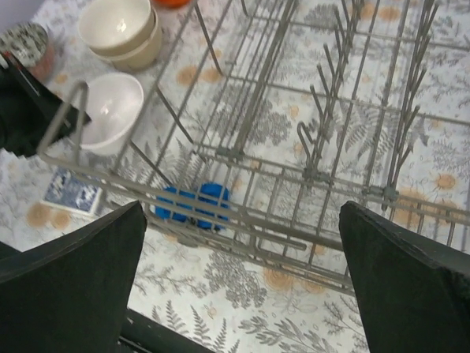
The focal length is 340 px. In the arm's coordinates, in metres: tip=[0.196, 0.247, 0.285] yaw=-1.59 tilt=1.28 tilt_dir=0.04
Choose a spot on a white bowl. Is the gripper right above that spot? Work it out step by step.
White bowl: pixel (115, 102)
Going straight down, the gripper lands at: (290, 274)
Gap right in the image ≈ -0.216 m
Gap up in the image ≈ 0.220 m
Image right, in the arm's axes = (cos(yaw), sin(yaw)) = (cos(-1.59), sin(-1.59)) = (-0.019, -1.000)
Image up, in the arm's axes = (-sin(yaw), cos(yaw)) = (1.000, -0.019)
Move = gap right × image right + gap up × image up = -0.216 × (-0.019, -1.000) + 0.220 × (1.000, -0.019) = (0.224, 0.212) m
New position = tip + move = (0.196, 0.247) + (0.224, 0.212) = (0.420, 0.459) m
Length of the move = √(0.224² + 0.212²) = 0.308 m
Lined up (within 0.02 m)? 0.308 ≥ 0.02, so no
